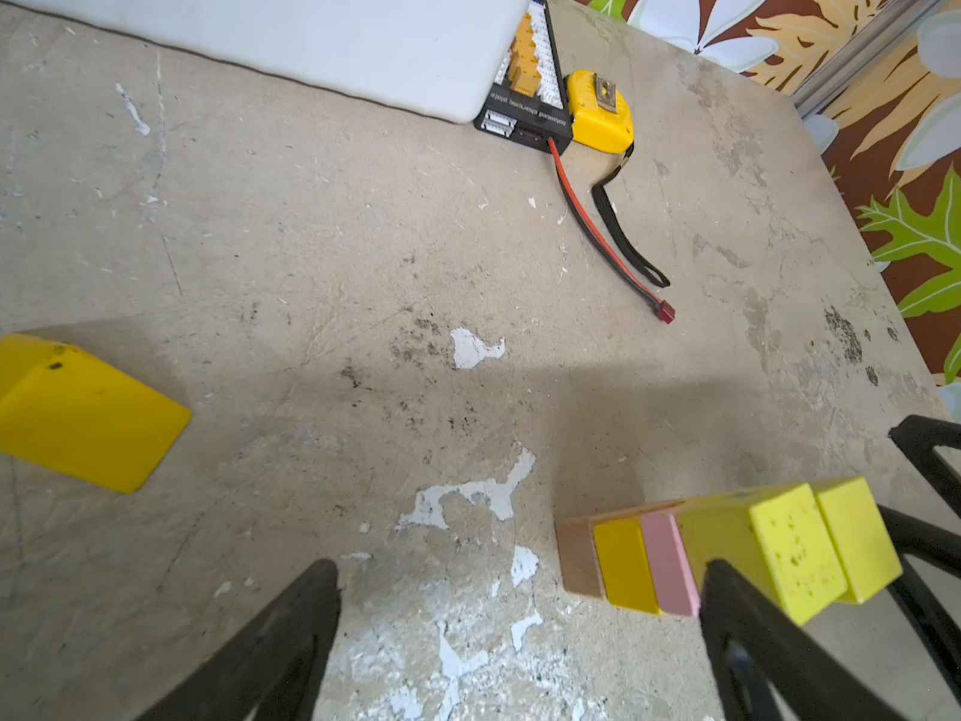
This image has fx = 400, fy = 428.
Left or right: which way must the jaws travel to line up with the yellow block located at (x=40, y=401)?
Left
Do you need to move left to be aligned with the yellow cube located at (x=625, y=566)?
No
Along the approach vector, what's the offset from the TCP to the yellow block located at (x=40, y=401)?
Approx. 4 cm
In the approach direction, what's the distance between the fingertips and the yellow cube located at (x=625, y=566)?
Approx. 4 cm
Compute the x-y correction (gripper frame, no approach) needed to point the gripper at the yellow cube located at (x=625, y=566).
Right 4 cm, down 5 cm
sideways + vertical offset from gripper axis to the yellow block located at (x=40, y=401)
Left 13 cm, up 3 cm
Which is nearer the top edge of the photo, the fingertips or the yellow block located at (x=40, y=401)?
The yellow block located at (x=40, y=401)
